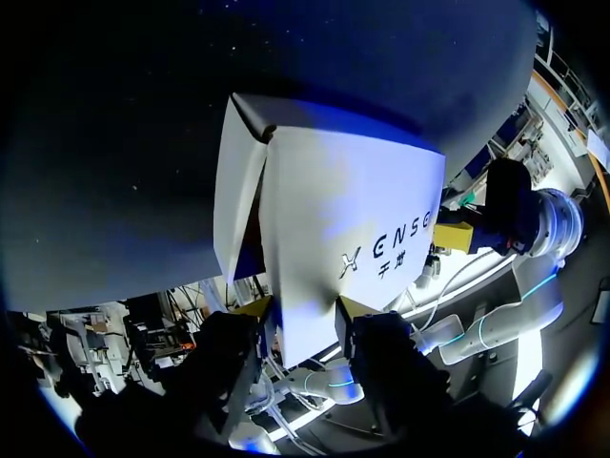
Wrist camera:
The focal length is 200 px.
Prompt: Are the camera and the white panel at pixel 334,211 separated by more than 60 mm? Format: JSON
Response: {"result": true}

Prompt: Next: the spot at 294,57 or the spot at 443,301, which is closer to the camera? Format: JSON
Response: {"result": "spot at 294,57"}

Prompt: what's the gap in depth from the spot at 264,180 to the spot at 398,185
I need it in mm. Format: JSON
Response: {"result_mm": 50}

Prompt: Quick one: depth of the spot at 304,169? I need it in mm. Format: JSON
Response: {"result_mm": 71}

Prompt: How much distance separates the camera from the spot at 153,135? I need it in mm. Format: JSON
Response: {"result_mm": 67}

Prompt: How much distance separates the camera from the spot at 275,383? I need it in mm. Format: JSON
Response: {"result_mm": 831}

Prompt: Estimate how far the spot at 443,301 lies from the spot at 153,135 in the physical scene. I need it in mm. Format: JSON
Response: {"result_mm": 5685}

